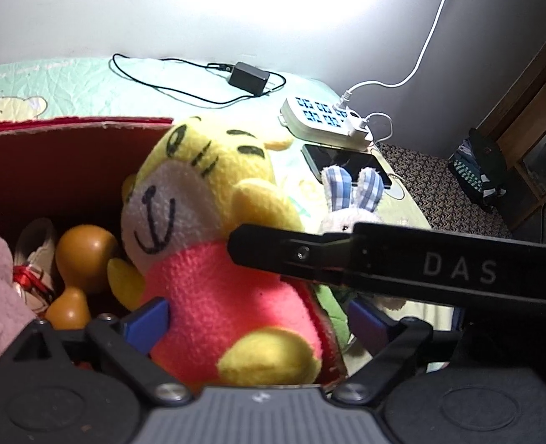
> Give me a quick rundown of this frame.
A black gripper is at a yellow plush with a red body in a dark red box, with other toys nearby and a power strip, phone and black cable on the table behind.
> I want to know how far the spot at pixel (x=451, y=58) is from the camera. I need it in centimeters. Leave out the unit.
74.2
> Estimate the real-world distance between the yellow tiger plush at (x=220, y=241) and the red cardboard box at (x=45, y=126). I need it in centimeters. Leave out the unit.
14.1
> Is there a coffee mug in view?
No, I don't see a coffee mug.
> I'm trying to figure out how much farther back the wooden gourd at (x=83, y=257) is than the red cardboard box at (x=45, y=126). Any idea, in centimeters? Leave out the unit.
3.8
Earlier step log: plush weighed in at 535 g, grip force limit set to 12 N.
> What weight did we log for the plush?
535 g
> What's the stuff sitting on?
A table with a pale, light-green cover
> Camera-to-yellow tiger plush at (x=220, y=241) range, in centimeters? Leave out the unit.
14.1
